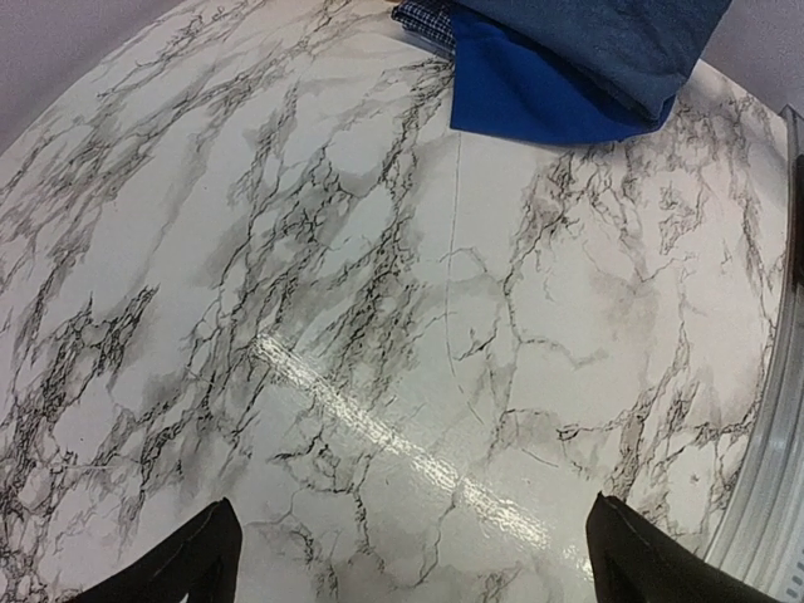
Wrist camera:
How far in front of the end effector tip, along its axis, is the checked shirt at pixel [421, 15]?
30.9 cm
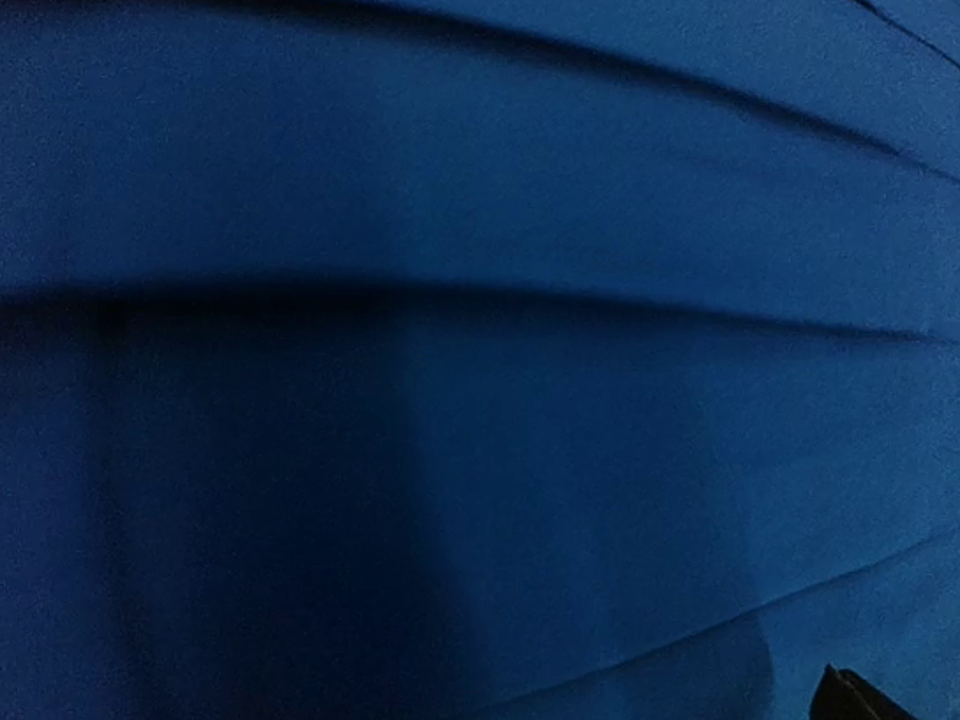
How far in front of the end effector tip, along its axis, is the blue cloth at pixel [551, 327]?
2.5 cm
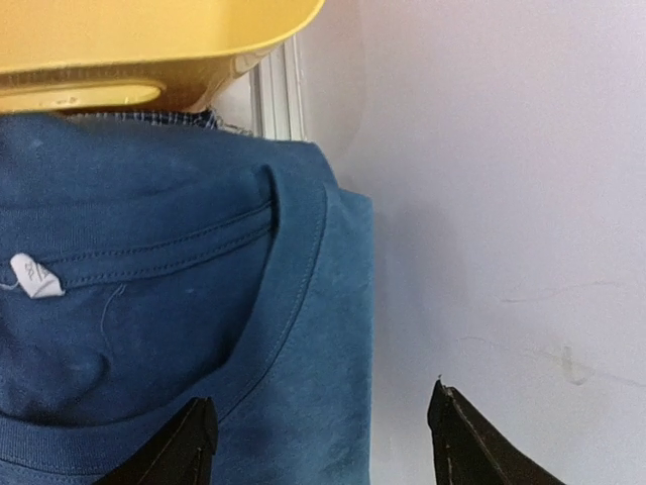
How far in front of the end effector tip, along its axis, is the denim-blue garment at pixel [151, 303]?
2.8 cm
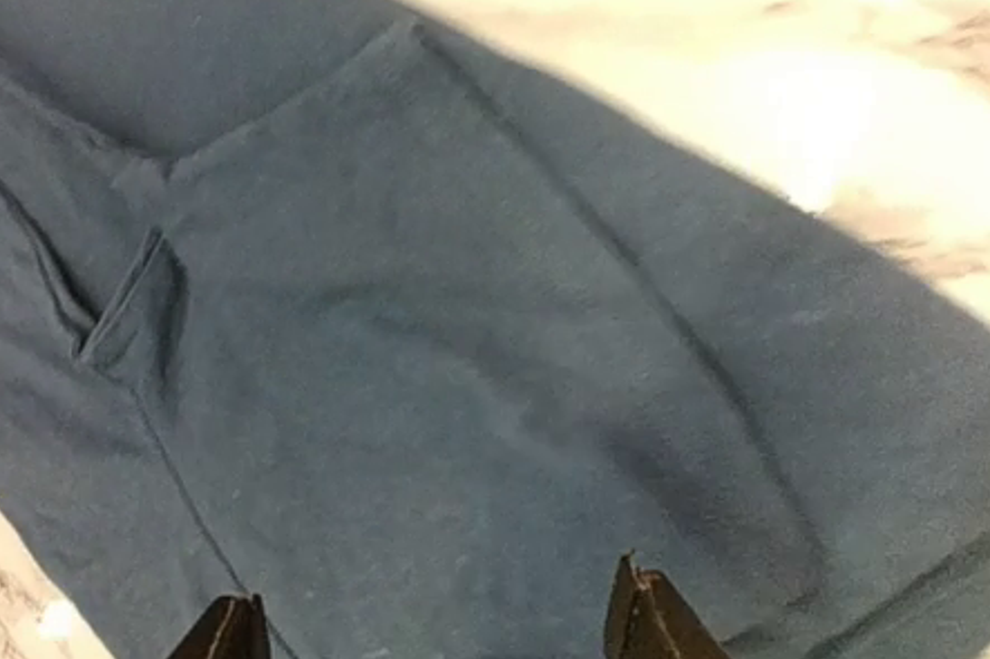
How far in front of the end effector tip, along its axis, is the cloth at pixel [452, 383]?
9.9 cm
